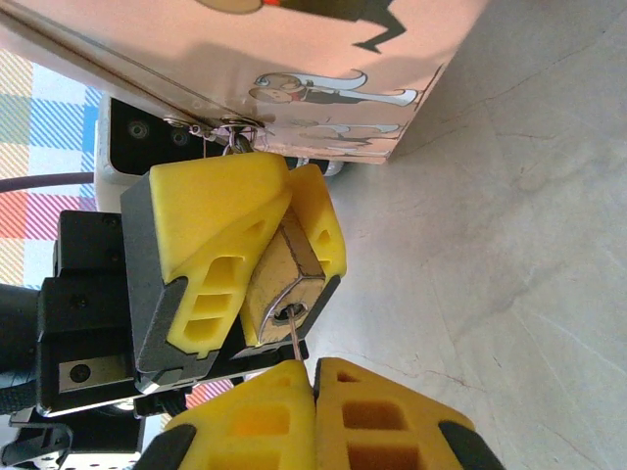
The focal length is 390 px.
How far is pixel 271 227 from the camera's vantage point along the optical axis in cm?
9.7

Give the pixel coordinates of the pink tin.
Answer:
[323, 49]

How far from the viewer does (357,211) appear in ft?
0.92

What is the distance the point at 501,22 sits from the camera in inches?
5.98

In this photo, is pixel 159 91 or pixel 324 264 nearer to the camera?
pixel 159 91

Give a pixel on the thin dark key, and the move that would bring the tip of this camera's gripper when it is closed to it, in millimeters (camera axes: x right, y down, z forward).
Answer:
[295, 338], offset (-6, -4, 24)

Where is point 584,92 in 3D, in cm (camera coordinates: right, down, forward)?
(8.4, -4.4, 11.6)

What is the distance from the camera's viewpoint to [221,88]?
0.304ft

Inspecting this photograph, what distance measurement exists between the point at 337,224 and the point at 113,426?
206 millimetres

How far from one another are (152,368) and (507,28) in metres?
0.18

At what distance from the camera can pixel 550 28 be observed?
0.425 feet

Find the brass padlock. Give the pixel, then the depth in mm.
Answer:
(279, 274), 98 mm

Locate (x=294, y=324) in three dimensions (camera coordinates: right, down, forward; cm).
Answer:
(-0.4, 2.6, 11.1)

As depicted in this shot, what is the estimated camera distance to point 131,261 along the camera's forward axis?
4.52 inches

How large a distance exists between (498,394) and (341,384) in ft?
0.31

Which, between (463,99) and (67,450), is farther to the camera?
(67,450)

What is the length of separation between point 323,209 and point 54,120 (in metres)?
0.81

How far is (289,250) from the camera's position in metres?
0.10

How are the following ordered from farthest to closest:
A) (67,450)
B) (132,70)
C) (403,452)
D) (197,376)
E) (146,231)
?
1. (67,450)
2. (197,376)
3. (146,231)
4. (132,70)
5. (403,452)

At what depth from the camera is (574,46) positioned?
0.12 m
